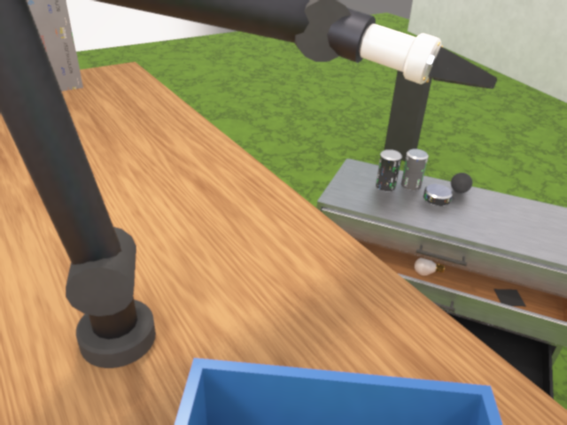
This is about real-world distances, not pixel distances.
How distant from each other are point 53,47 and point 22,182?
0.531 m

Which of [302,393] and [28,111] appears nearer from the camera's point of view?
[28,111]

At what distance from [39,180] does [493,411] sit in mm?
497

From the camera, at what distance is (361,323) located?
2.352 feet

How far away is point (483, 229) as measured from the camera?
1.439 meters

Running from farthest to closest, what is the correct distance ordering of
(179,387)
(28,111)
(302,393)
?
(179,387) → (302,393) → (28,111)

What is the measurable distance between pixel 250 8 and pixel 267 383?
400mm

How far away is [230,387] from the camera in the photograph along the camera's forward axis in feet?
1.675

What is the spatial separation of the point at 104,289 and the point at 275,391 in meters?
0.228

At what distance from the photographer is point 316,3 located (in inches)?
23.03

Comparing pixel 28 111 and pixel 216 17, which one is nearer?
pixel 28 111

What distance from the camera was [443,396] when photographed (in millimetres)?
490

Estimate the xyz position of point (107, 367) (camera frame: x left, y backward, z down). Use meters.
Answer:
(0.224, -0.629, 0.197)

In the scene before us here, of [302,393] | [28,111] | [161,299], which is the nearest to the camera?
[28,111]

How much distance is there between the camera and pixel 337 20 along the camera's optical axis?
601 mm

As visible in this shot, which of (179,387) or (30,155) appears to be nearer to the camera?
(30,155)

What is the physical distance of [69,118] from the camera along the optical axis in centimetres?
48.8

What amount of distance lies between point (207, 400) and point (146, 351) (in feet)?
0.529

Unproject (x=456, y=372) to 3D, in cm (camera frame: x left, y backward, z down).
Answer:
(-22.9, -65.2, 21.1)

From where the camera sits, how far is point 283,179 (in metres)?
2.558

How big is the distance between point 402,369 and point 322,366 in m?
0.107

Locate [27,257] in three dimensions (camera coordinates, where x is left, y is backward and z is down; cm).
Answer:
(41.9, -80.9, 7.3)

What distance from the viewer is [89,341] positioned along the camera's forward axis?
626 mm
